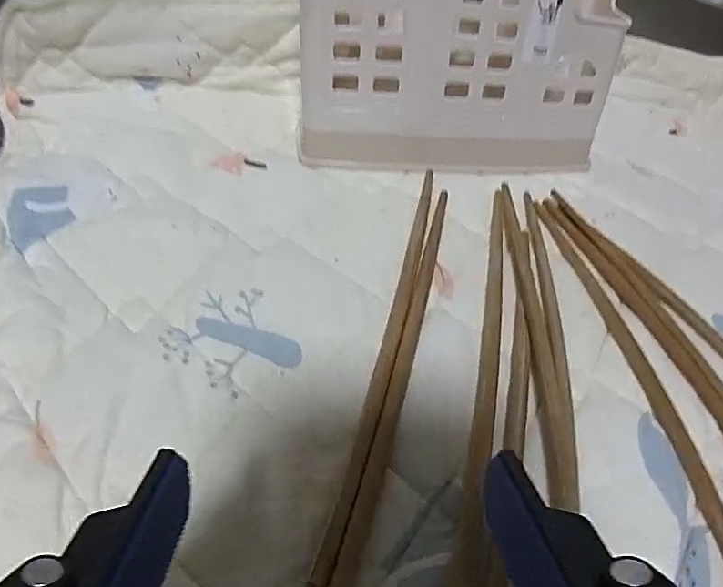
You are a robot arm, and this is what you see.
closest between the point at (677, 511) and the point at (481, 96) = The point at (677, 511)
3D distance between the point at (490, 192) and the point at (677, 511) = 0.205 m
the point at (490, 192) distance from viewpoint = 0.319 m
